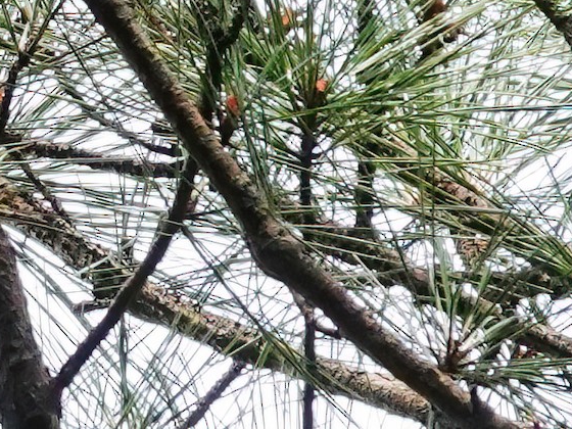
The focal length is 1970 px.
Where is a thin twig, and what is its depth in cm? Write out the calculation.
Pixel: (133, 281)
Opposite edges: (59, 393), (196, 163)
Apparent size = √((196 − 59)² + (393 − 163)²) = 268 px
Real size ≈ 12.8 cm
Distance from the camera = focal length × real size / apparent size = 1970 × 12.8 / 268 = 94.1 cm
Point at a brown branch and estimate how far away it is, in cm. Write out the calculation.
Pixel: (97, 159)
Opposite edges: (8, 145), (179, 172)
Apparent size = √((179 − 8)² + (172 − 145)²) = 173 px
Real size ≈ 9.3 cm
Distance from the camera = focal length × real size / apparent size = 1970 × 9.3 / 173 = 105.9 cm
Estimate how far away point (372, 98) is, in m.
0.92
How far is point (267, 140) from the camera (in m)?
0.91
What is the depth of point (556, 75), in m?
1.03
